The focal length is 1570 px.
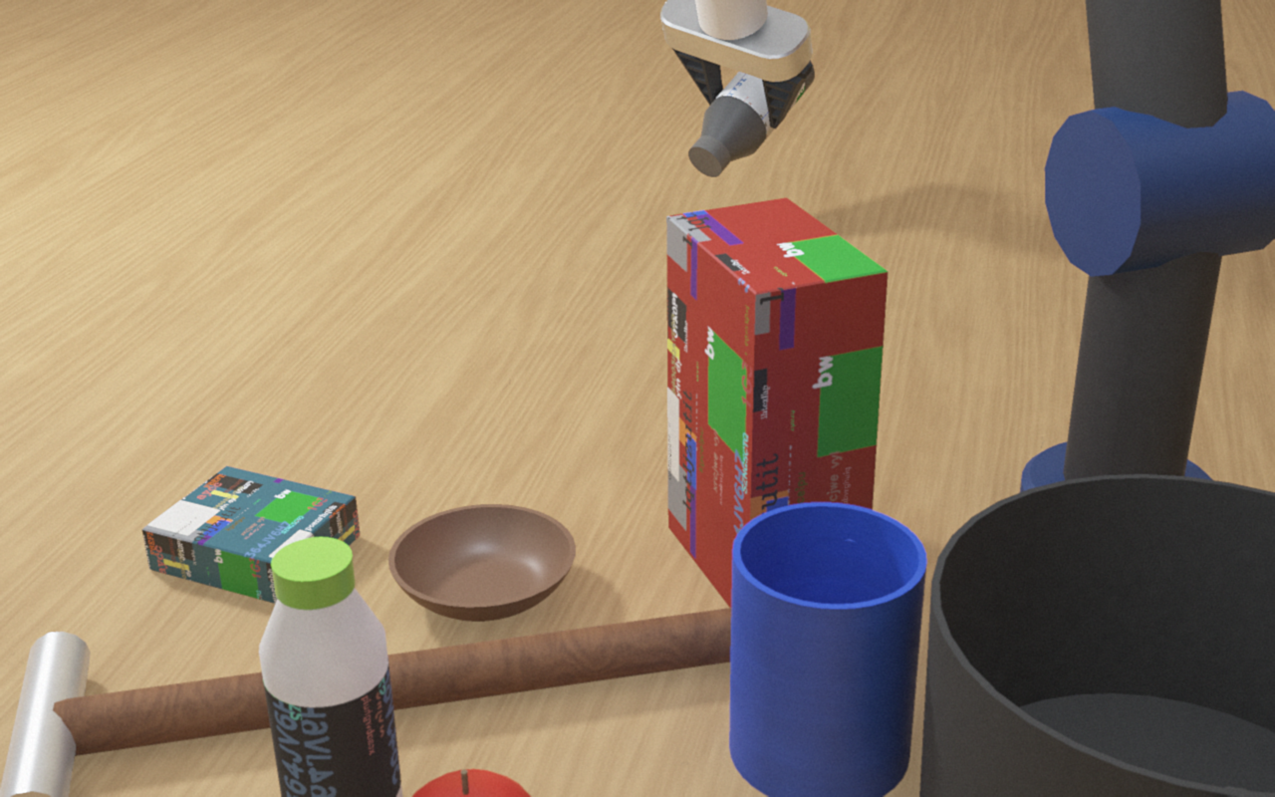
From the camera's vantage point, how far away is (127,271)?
1.17 m

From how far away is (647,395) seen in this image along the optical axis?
3.220 feet

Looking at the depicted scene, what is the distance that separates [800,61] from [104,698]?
2.205 ft

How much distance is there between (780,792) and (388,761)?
16.2 cm

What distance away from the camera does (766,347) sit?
2.265 ft

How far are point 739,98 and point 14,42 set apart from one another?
38.90 inches

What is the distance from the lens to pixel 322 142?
1433mm

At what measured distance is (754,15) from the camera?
43.69 inches

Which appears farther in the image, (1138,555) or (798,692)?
(1138,555)

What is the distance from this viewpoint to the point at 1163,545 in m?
0.67

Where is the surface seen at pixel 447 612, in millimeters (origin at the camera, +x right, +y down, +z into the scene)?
(-90, 102, 746)

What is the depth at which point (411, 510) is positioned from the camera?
86.3 cm

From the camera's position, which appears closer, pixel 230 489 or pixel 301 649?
pixel 301 649

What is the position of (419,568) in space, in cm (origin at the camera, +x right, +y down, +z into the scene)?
(-11.0, 8.6, 79.4)

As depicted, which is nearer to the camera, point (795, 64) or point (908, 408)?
point (908, 408)

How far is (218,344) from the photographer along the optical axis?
3.463 feet

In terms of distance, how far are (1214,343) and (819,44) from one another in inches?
30.83
